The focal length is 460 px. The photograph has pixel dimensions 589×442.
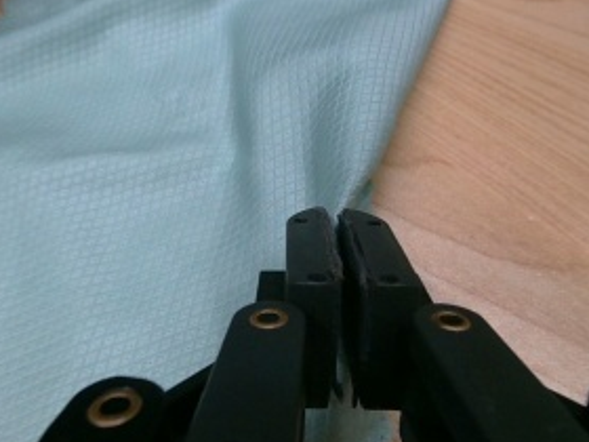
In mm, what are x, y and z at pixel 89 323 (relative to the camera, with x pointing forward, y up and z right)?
(124, -28, -56)

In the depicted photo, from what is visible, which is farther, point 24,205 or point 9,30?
point 9,30

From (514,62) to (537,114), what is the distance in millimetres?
25

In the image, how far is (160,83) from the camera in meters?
0.171

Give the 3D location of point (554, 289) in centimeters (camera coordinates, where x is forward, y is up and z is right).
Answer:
(11.9, -1.8, 6.9)

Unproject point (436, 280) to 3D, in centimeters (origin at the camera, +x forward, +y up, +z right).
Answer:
(12.3, -1.6, 3.8)

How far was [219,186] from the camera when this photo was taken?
0.466ft

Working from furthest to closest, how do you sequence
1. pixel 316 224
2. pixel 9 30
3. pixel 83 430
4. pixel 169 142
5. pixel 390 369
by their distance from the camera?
pixel 9 30, pixel 169 142, pixel 316 224, pixel 390 369, pixel 83 430

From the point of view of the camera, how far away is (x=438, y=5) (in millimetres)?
179

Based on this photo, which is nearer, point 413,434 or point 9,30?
point 413,434

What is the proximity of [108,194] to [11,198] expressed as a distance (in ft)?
0.107

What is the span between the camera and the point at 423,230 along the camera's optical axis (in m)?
0.131

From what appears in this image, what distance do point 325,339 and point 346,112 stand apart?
92mm

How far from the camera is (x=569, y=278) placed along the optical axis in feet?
0.396

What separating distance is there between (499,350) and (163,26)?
178 millimetres

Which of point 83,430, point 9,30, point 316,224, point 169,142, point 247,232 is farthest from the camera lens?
point 9,30

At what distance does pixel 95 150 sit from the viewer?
156 mm

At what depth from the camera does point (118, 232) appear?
138 mm

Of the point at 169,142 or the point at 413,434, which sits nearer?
the point at 413,434

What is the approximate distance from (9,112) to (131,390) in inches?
5.92

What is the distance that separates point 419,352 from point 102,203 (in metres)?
0.113

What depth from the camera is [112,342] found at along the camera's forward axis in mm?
121

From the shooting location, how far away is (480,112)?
0.153 metres
